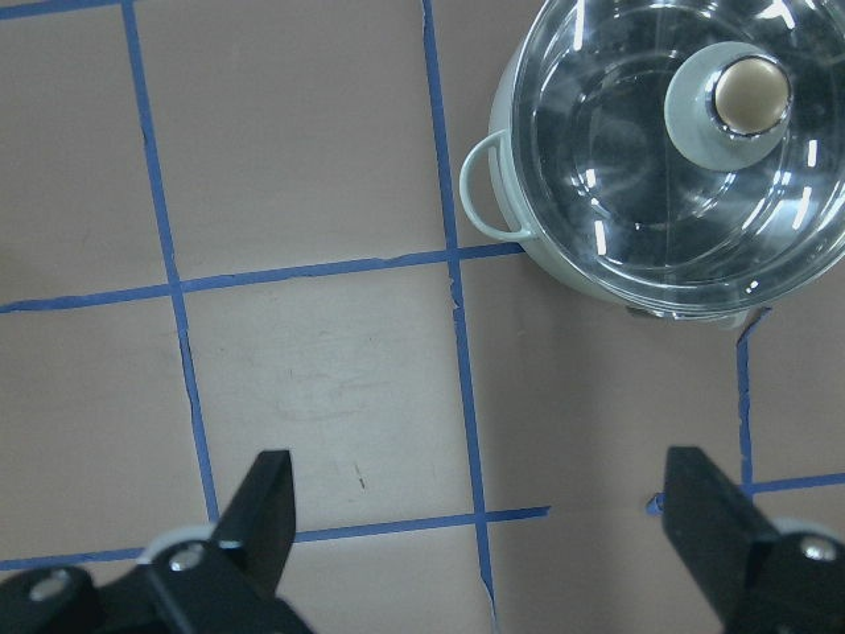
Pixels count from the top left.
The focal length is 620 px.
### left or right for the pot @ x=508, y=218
Right.

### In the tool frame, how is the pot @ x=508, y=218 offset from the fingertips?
Right: 3.6 centimetres, up: 4.7 centimetres, forward: 30.0 centimetres.

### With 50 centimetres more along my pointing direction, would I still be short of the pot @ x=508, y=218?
No.

